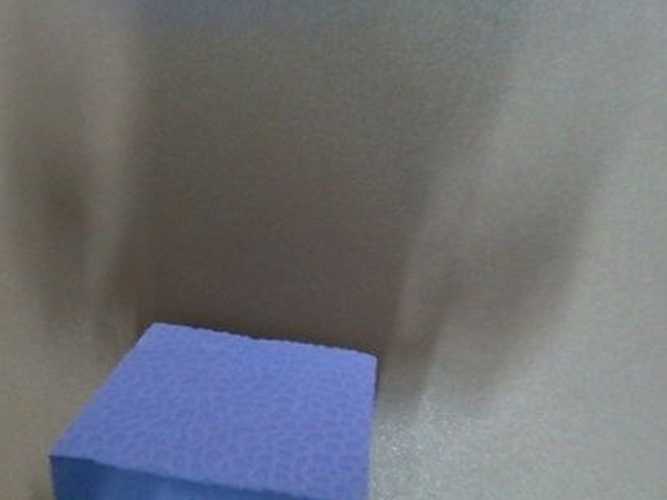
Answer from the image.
depth of the matte purple foam cube near 220,474
1) 3 in 2) 2 in 3) 4 in
Answer:
3
Judging from the image, how far is the matte purple foam cube near 220,474 from point 572,212?
1) 8 in 2) 4 in
Answer:
2
Determine whether point 572,212 is positioned at a distance of less than 14 in from the camera.
1) Yes 2) No
Answer:
1
Answer this for the image: point 318,469 closer to the camera than point 204,84?
1) Yes 2) No
Answer:
1
Find the depth of point 649,494.
1) 9 in 2) 7 in 3) 5 in 4) 13 in
Answer:
2
